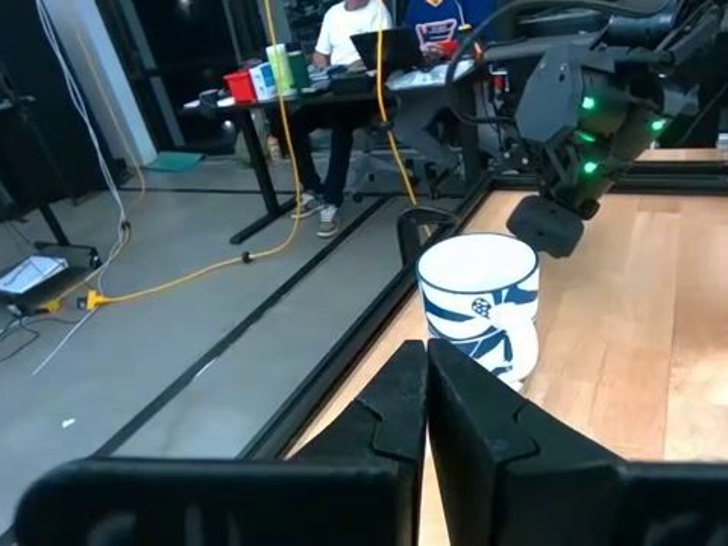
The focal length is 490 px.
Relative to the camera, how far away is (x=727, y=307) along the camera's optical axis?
40.8 centimetres

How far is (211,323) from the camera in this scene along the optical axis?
2.275 meters

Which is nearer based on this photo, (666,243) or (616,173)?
(616,173)

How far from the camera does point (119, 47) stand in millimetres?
4347

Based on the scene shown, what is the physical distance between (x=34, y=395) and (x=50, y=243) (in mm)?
1624

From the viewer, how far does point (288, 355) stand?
6.373ft

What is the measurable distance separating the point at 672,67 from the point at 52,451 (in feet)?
6.743

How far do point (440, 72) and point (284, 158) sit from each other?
76.93 inches

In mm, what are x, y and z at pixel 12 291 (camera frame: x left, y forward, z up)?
(1935, 2756, -105)

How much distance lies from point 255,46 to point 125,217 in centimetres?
164.2

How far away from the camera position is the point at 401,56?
7.095ft

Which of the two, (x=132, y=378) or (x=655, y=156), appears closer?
(x=655, y=156)

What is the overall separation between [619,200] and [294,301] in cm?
180.5

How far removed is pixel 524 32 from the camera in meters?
0.998

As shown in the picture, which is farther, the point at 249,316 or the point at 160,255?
the point at 160,255

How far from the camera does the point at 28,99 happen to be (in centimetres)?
274.5

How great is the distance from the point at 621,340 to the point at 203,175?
179.20 inches

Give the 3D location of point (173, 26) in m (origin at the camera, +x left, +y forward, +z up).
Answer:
(1.589, 4.160, 2.063)

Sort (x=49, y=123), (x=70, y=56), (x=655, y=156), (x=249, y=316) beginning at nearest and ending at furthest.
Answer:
(x=655, y=156) < (x=249, y=316) < (x=49, y=123) < (x=70, y=56)

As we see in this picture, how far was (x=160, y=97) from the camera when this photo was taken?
15.147 ft

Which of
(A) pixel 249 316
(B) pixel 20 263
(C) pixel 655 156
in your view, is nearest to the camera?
(C) pixel 655 156

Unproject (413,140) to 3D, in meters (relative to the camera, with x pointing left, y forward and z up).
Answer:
(-0.298, 2.938, 0.794)

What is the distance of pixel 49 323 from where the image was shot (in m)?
2.584
